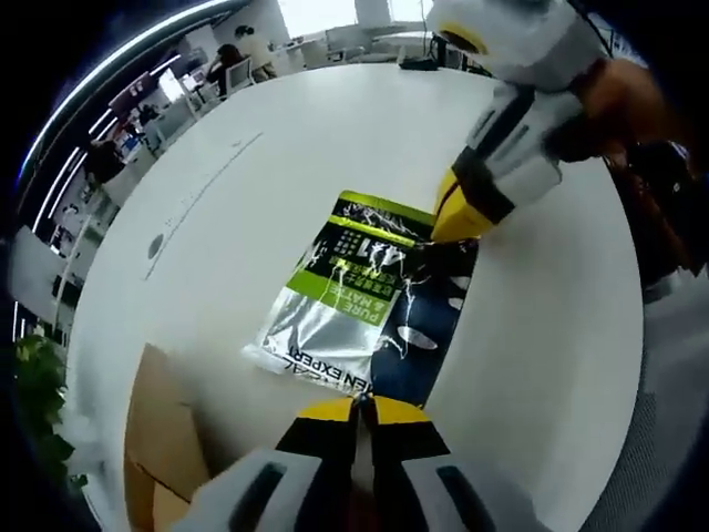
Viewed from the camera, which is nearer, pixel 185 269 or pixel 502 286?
pixel 502 286

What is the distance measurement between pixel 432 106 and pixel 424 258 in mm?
276

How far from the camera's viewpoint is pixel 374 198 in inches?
7.32

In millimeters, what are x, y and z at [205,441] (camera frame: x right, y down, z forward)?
(-132, 126, 128)

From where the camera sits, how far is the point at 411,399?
0.409ft

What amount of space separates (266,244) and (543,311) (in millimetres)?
229

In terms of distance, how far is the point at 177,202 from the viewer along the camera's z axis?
0.27 metres

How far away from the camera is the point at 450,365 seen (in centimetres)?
13.1

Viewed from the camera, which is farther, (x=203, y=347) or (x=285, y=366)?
(x=203, y=347)

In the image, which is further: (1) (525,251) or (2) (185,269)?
(2) (185,269)

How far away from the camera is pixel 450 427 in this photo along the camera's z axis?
0.12 metres

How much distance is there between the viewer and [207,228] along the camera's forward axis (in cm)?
21.9

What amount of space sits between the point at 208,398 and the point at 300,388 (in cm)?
8.9

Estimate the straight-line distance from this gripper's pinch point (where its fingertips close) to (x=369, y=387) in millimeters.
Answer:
12

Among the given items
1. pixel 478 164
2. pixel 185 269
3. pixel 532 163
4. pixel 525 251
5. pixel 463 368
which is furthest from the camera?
pixel 185 269

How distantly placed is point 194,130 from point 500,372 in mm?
912

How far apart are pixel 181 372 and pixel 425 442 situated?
213mm

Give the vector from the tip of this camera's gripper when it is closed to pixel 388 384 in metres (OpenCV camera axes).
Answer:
(0.016, 0.006, 0.006)

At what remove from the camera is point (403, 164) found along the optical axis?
0.20 metres

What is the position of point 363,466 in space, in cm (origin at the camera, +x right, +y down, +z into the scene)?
(-0.1, 10.8, 11.3)

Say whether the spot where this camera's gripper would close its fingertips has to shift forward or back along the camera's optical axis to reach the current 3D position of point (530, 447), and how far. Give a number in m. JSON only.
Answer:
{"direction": "back", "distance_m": 0.026}

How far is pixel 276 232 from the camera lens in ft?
0.64

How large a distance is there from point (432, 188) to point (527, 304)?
4.90 inches

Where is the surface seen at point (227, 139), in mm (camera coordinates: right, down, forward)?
(-270, -294, 327)

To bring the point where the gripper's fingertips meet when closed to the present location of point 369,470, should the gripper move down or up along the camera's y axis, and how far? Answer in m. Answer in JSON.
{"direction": "down", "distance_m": 0.060}

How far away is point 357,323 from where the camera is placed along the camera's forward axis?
0.481ft

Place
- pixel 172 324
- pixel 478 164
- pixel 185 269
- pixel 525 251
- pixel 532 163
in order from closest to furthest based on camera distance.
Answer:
pixel 532 163 → pixel 478 164 → pixel 525 251 → pixel 172 324 → pixel 185 269
